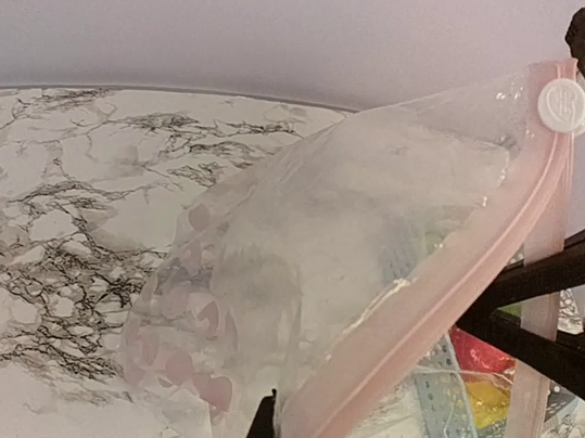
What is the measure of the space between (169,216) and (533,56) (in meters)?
0.705

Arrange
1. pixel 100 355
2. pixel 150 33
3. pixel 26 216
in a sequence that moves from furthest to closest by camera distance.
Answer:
pixel 150 33
pixel 26 216
pixel 100 355

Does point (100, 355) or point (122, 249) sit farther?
point (122, 249)

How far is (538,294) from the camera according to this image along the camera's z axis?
0.107 m

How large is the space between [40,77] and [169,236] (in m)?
0.368

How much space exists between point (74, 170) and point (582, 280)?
47.8 centimetres

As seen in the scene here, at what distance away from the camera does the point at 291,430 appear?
0.074m

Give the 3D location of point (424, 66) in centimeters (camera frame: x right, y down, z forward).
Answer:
(23.3, -26.5, 57.5)

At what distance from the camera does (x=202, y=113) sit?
0.507m

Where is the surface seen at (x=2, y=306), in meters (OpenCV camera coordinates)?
(-0.294, 0.089, 0.285)

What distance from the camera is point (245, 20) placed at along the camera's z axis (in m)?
0.466

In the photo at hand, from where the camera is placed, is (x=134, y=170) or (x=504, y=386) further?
(x=134, y=170)

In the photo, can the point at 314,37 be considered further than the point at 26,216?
Yes

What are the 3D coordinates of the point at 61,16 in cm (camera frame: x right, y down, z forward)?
(-32.2, -28.7, 39.0)

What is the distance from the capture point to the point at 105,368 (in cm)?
29.5

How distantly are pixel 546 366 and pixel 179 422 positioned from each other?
0.300 metres

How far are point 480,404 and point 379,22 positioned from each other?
52.9 cm

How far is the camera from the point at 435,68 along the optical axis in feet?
1.906

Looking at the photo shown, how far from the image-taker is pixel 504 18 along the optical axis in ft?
1.614

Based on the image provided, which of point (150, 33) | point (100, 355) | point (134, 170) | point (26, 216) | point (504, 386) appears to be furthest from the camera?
point (150, 33)

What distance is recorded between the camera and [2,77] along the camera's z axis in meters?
0.434

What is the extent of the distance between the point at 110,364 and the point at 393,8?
1.923 ft

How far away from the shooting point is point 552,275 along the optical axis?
0.102 metres
